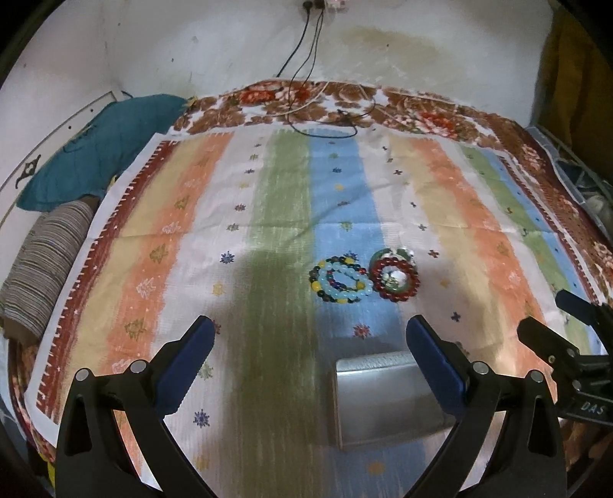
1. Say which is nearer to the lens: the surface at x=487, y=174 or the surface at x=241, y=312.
the surface at x=241, y=312
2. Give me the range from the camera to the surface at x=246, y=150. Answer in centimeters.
53.9 centimeters
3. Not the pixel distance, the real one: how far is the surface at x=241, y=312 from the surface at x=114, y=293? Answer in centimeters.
23.8 centimeters
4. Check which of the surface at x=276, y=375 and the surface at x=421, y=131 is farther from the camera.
the surface at x=421, y=131
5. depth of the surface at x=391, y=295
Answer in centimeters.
30.9 centimeters
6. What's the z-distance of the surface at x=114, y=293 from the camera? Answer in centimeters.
28.6 centimeters
